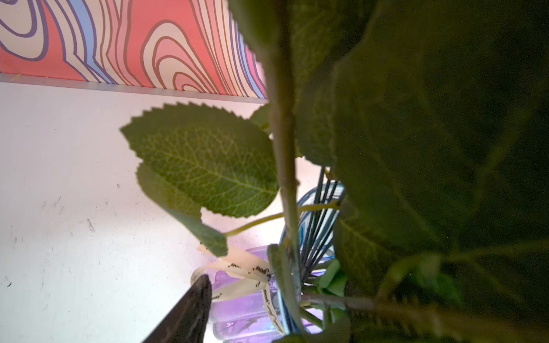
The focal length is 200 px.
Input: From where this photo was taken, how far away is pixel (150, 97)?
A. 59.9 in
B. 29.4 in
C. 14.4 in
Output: C
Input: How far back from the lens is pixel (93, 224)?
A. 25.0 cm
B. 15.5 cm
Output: A
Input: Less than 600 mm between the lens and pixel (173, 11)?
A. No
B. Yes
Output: B
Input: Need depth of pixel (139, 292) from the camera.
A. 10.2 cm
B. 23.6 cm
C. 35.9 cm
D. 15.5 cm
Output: B
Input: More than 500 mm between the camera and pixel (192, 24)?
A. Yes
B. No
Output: B
